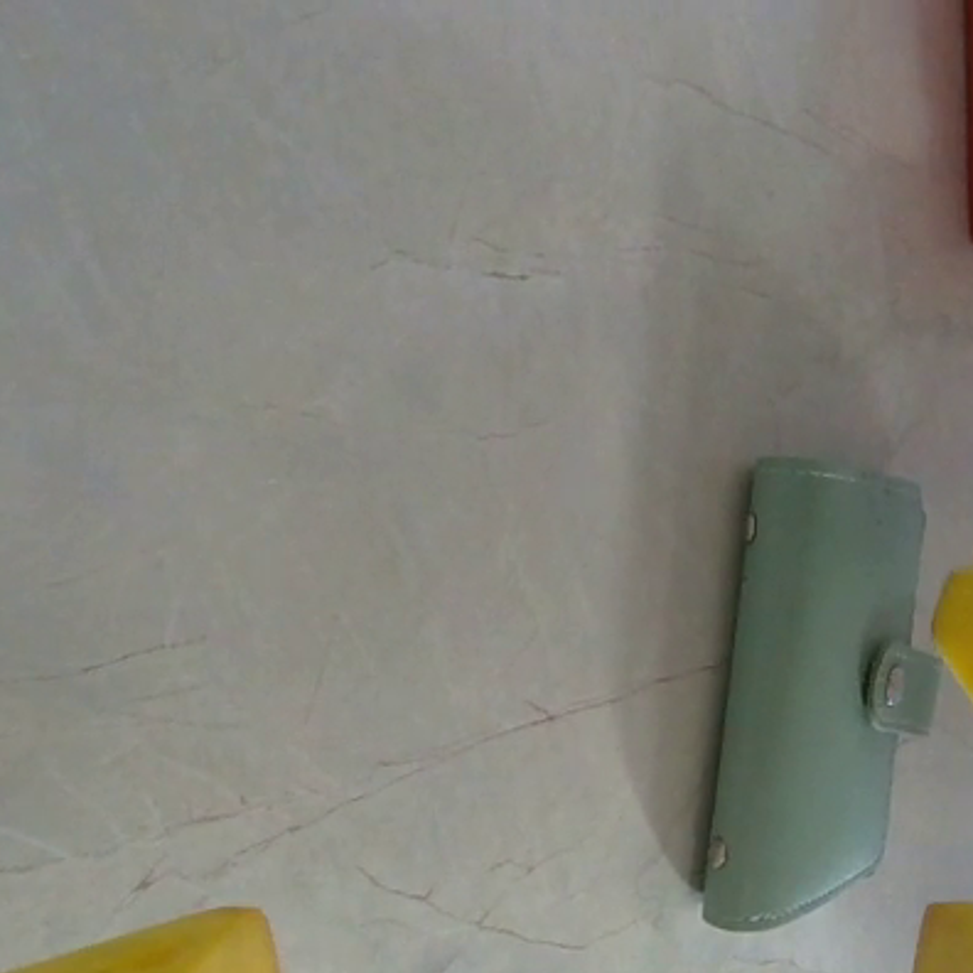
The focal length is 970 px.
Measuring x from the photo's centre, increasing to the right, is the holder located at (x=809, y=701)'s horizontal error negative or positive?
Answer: positive
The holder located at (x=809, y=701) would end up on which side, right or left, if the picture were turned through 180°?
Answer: left
